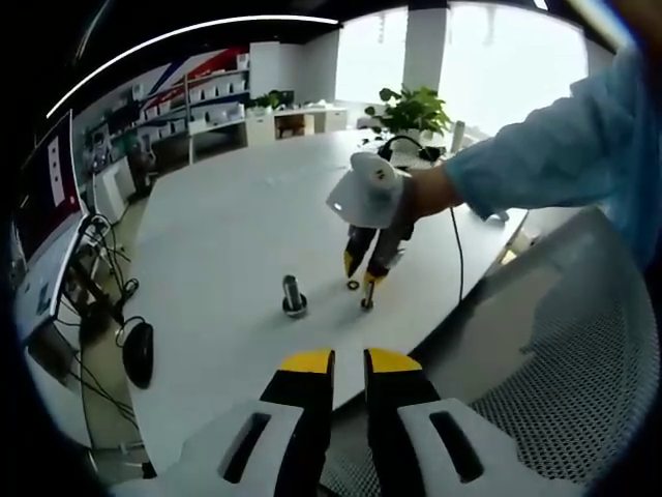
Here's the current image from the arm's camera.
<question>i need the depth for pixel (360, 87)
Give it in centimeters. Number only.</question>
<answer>311.8</answer>
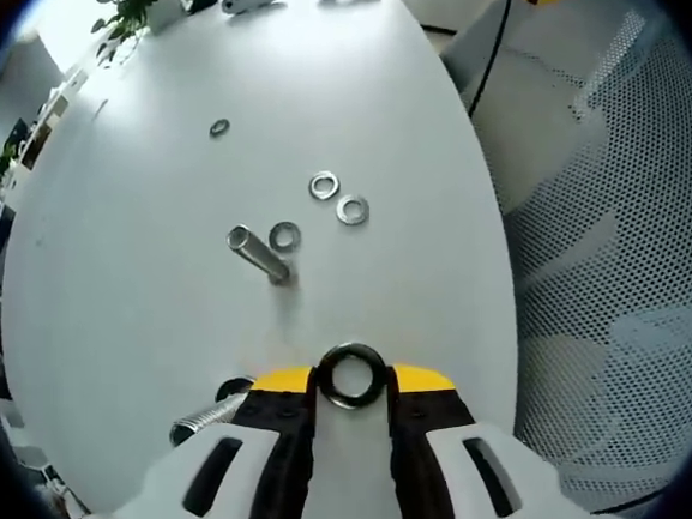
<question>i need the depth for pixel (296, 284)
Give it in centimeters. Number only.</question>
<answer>13.9</answer>
